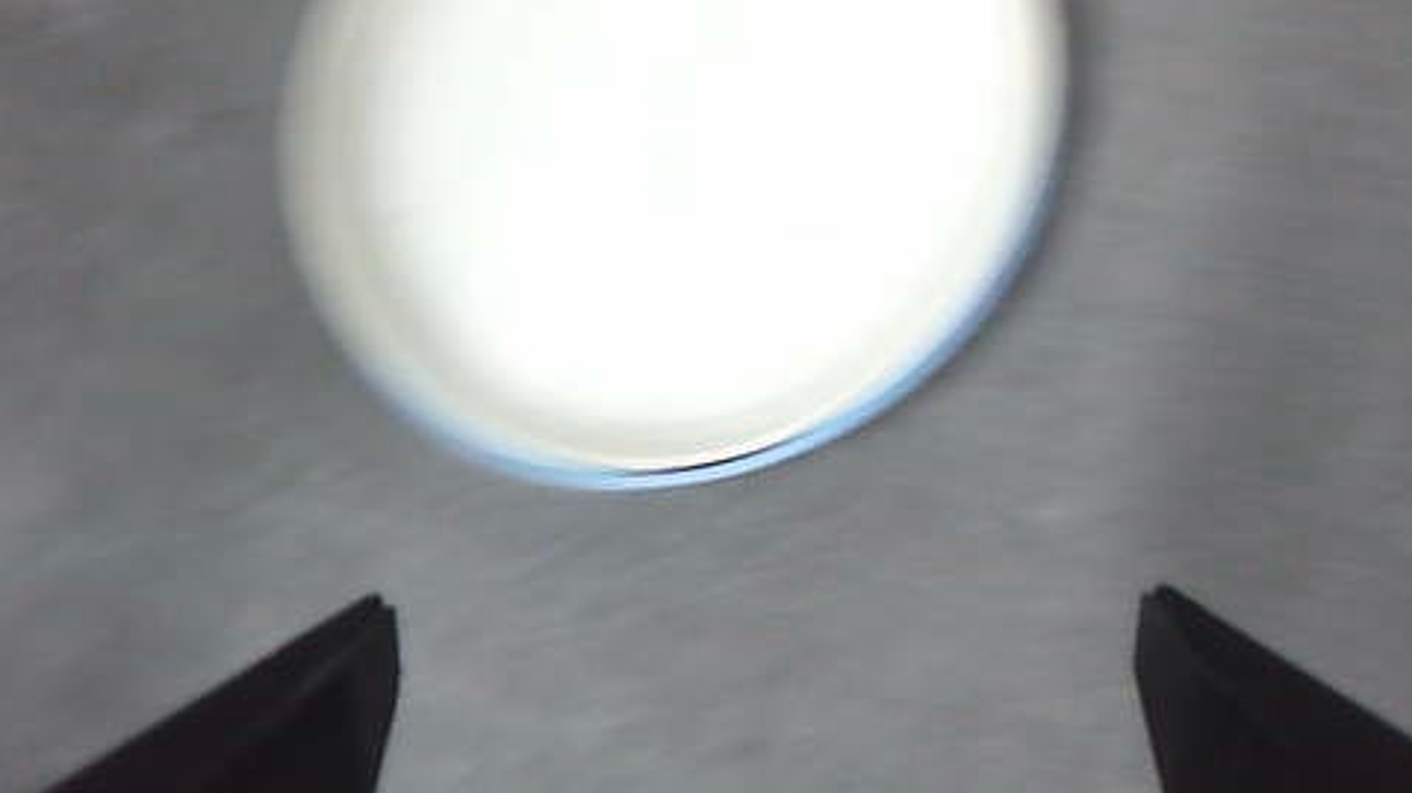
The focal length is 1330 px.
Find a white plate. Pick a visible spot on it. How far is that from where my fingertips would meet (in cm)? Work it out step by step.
Where the fingertips would meet: at (776, 636), depth ≈ 12.3 cm
White plate: at (670, 101), depth ≈ 38.3 cm
Forward = object depth - fingertip depth = 38.3 - 12.3 = 26.0 cm
Right of the fingertips ≈ -2.9 cm
Down from the fingertips ≈ -9.2 cm
Total distance = √(forward² + right² + down²) = √(26.0² + (-2.9)² + (-9.2)²) = 27.7 cm
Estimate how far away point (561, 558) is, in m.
0.352
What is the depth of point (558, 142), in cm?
38.4
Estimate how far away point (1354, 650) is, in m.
0.307
